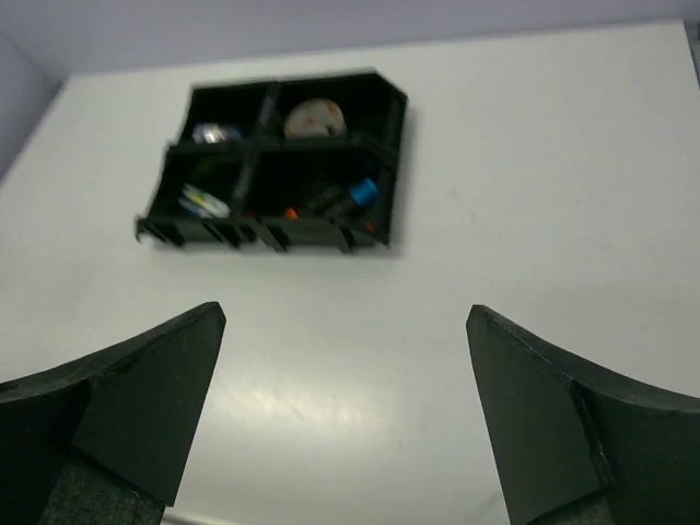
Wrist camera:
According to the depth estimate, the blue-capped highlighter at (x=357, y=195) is fifty-five centimetres from the camera.
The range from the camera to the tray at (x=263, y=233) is fifty-two centimetres.
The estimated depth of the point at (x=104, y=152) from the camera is seventy-four centimetres.
